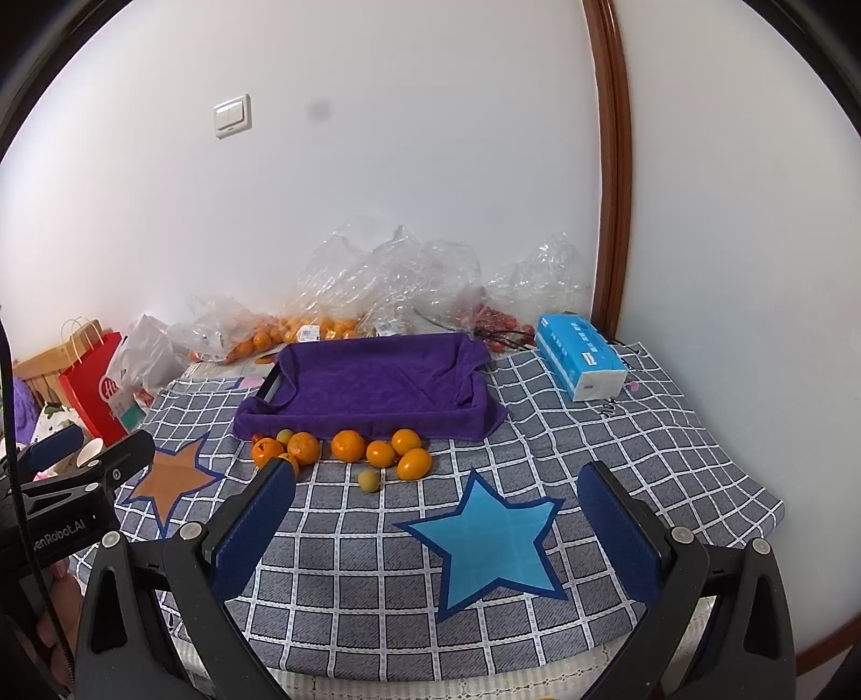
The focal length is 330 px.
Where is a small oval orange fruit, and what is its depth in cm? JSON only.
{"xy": [414, 465], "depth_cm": 34.9}
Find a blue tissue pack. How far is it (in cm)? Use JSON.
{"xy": [590, 370], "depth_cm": 40.8}
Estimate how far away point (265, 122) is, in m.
0.466
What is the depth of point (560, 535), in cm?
27.3
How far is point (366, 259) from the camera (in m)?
0.594
